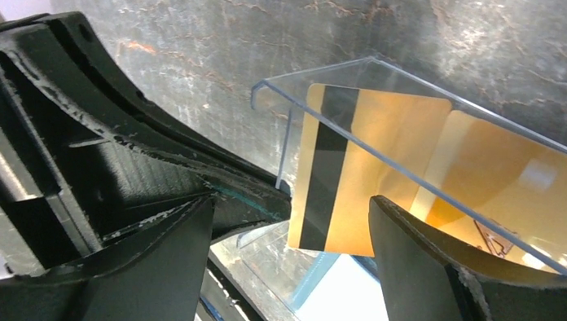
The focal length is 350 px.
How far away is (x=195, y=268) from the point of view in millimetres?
123

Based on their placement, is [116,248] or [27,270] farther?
[27,270]

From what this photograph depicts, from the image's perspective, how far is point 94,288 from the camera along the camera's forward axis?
62 millimetres

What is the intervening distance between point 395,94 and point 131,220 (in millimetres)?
118

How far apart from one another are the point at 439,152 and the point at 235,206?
3.49 inches

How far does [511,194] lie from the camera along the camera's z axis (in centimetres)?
12.7

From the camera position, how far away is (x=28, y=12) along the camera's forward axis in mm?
537

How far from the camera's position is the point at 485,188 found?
13.2cm

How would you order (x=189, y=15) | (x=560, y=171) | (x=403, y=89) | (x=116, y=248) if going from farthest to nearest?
1. (x=189, y=15)
2. (x=403, y=89)
3. (x=560, y=171)
4. (x=116, y=248)

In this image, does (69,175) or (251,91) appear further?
(251,91)

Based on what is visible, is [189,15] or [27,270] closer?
[27,270]

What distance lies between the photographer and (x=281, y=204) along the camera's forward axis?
160 millimetres

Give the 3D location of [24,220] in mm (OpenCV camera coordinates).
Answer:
(-91, 21, 124)

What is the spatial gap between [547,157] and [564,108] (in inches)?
0.68

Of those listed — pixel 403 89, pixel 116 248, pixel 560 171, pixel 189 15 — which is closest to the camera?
pixel 116 248

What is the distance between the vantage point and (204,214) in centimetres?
13.4

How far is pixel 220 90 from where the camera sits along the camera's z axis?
249 millimetres

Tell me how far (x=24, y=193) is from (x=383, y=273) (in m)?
0.126

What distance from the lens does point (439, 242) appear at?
9.1cm

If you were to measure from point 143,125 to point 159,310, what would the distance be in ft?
0.244

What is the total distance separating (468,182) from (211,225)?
0.342 feet

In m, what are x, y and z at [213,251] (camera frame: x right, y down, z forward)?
(-0.071, 0.092, 0.360)

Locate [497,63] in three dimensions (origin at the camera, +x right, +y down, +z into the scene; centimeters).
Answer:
(7.3, -3.3, 11.8)
